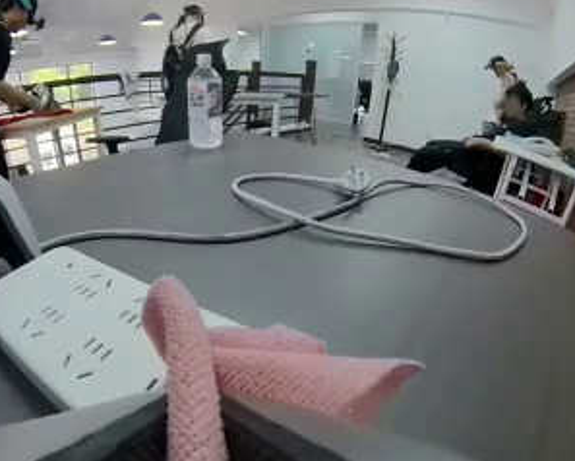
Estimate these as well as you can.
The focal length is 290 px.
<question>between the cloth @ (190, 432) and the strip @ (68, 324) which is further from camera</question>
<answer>I'd go with the strip.</answer>
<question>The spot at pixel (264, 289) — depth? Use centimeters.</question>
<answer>Somewhere near 22.5 centimeters.</answer>
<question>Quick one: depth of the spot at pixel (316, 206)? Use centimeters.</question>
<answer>Close to 38.9 centimeters.</answer>
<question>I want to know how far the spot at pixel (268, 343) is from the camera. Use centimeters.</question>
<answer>Approximately 13.3 centimeters.</answer>
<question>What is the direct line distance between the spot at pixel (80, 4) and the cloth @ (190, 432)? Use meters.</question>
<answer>About 6.440 meters.</answer>
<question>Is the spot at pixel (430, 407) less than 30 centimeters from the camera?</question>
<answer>Yep.</answer>
